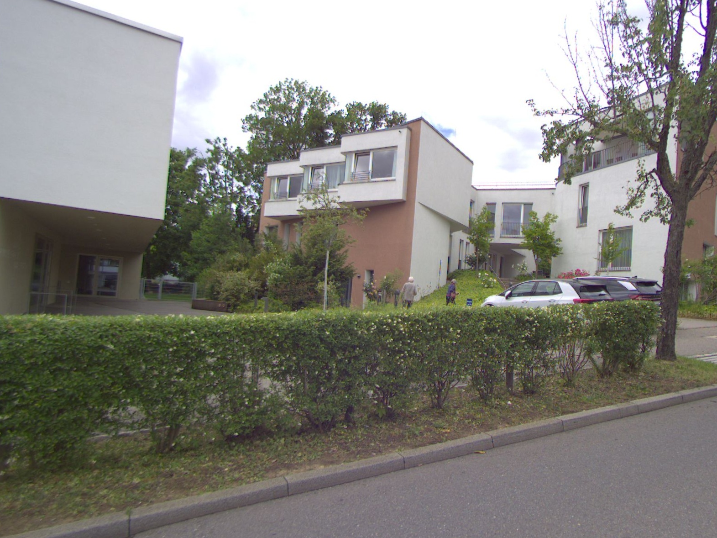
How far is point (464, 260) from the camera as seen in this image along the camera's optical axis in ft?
112

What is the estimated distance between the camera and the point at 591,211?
2594cm

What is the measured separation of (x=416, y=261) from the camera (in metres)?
22.9

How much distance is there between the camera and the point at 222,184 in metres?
42.1

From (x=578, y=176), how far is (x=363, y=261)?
1463 cm

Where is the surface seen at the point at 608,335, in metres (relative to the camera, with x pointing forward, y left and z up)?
(6.28, -3.64, -0.94)

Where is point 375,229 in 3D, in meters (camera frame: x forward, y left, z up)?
(24.18, -0.95, 2.01)

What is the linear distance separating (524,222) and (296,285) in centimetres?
1715

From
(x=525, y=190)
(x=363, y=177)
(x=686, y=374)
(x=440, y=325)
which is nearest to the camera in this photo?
(x=440, y=325)

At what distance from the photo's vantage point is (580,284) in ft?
39.1

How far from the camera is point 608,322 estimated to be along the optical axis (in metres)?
6.28

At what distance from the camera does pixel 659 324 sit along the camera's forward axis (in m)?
7.27

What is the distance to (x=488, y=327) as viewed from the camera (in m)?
5.36

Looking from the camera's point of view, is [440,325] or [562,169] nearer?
[440,325]

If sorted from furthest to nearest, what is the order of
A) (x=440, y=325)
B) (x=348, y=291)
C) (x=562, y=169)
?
(x=348, y=291), (x=562, y=169), (x=440, y=325)

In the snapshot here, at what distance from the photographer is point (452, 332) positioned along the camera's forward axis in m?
4.90

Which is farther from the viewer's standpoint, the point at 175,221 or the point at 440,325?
the point at 175,221

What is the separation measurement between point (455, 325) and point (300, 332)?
1.85 metres

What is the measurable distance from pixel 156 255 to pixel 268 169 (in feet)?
66.4

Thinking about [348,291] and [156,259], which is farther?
[156,259]

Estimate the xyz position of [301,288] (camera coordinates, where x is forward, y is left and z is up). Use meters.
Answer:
(19.26, 2.37, -0.80)

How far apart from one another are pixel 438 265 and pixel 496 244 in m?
13.2

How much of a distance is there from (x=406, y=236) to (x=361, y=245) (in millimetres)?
3574
